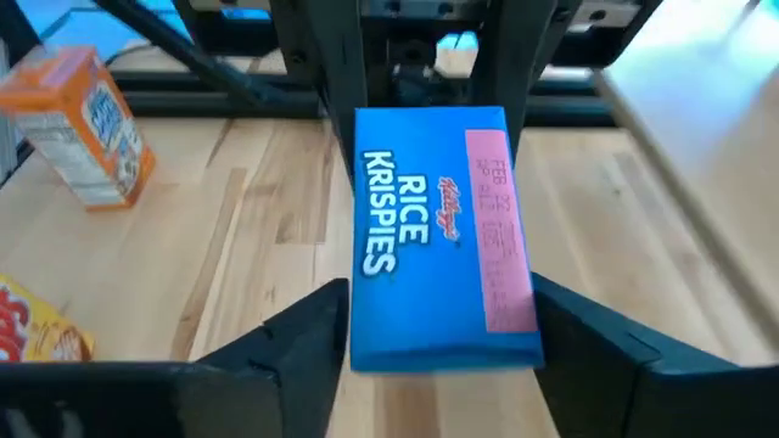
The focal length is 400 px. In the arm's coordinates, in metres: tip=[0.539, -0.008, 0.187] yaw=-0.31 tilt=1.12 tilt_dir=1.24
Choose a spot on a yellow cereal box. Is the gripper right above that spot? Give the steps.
Yellow cereal box: pixel (41, 338)
Going straight down, the gripper lands at: (435, 284)
Gap right in the picture ≈ -0.216 m
Gap up in the picture ≈ 0.045 m, after correcting for the viewing angle (in raw pixels, the point is below the landing spot)
Picture right, in the arm's axes = (cos(yaw), sin(yaw)) = (cos(-0.31), sin(-0.31)) = (0.952, -0.305)
Picture up, in the arm's axes = (-sin(yaw), cos(yaw)) = (0.305, 0.952)
Move = gap right · picture right + gap up · picture up = -0.216 · (0.952, -0.305) + 0.045 · (0.305, 0.952) = (-0.192, 0.109) m
Goal = tip + move = (0.539, -0.008) + (-0.192, 0.109) = (0.347, 0.101) m
Distance to move = √((-0.192)² + 0.109²) = 0.221 m
Lined up (within 0.02 m)? 0.221 ≥ 0.02, so no
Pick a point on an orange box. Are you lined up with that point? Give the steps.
Orange box: pixel (63, 102)
Going straight down, the gripper lands at: (435, 284)
Gap right in the picture ≈ -0.251 m
Gap up in the picture ≈ 0.195 m
Picture right, in the arm's axes = (cos(yaw), sin(yaw)) = (cos(-0.31), sin(-0.31)) = (0.952, -0.305)
Picture up, in the arm's axes = (-sin(yaw), cos(yaw)) = (0.305, 0.952)
Move = gap right · picture right + gap up · picture up = -0.251 · (0.952, -0.305) + 0.195 · (0.305, 0.952) = (-0.179, 0.262) m
Goal = tip + move = (0.539, -0.008) + (-0.179, 0.262) = (0.360, 0.254) m
Distance to move = √((-0.179)² + 0.262²) = 0.317 m
Lined up (within 0.02 m)? 0.317 ≥ 0.02, so no
